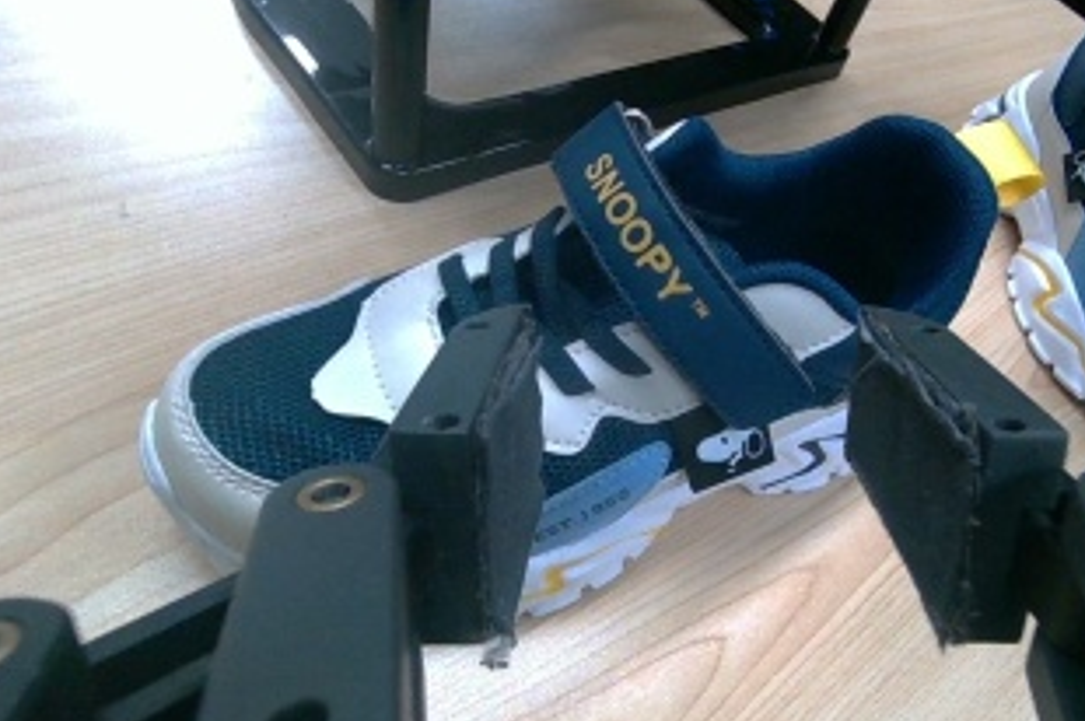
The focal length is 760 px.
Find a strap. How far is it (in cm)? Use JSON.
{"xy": [722, 348], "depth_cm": 16.0}
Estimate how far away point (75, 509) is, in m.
0.182
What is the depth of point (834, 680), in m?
0.210
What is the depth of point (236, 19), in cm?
29.7
